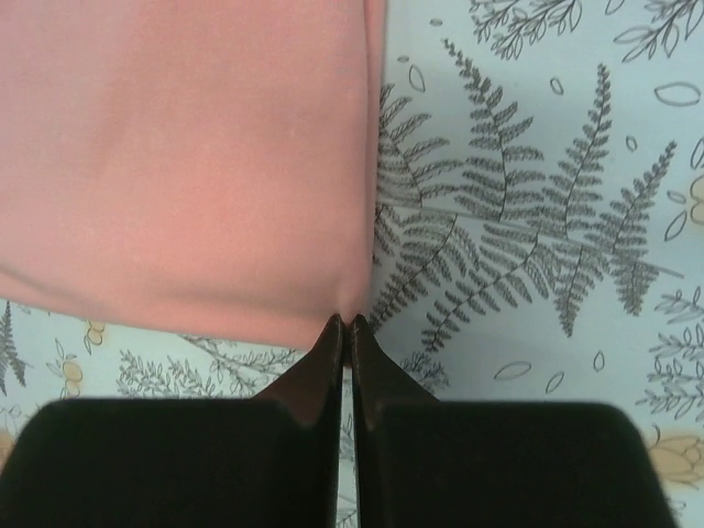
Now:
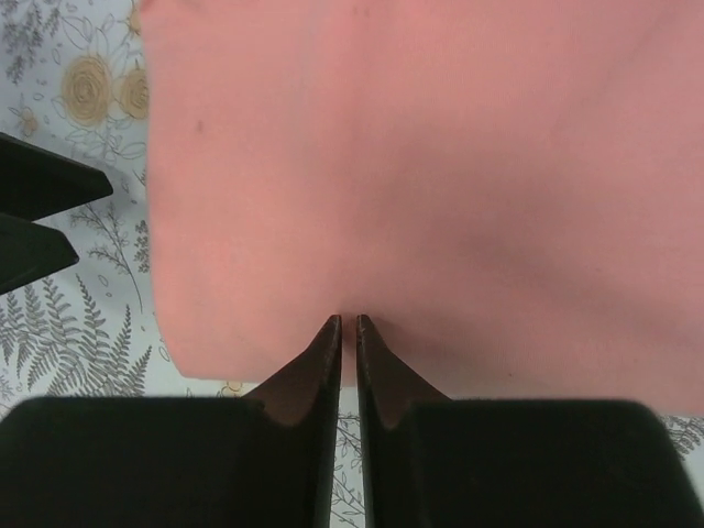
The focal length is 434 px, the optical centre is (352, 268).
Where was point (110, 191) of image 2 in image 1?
out of view
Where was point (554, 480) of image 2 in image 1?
on the gripper
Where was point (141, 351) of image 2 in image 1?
[1, 309]
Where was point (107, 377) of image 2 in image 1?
out of view
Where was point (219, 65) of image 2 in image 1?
out of view
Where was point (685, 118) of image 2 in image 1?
out of view
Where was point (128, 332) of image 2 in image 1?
out of view
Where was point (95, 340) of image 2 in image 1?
out of view
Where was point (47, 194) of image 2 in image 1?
out of view
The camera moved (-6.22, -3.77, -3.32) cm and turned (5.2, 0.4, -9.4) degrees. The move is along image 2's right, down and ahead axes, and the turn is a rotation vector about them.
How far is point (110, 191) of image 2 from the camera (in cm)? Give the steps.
In image 1: out of view, so can't triangulate
Depth by eye ≈ 22.5 cm
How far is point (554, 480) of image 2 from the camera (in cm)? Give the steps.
In image 1: it moves with the camera, so can't triangulate
Depth by eye ≈ 3.0 cm
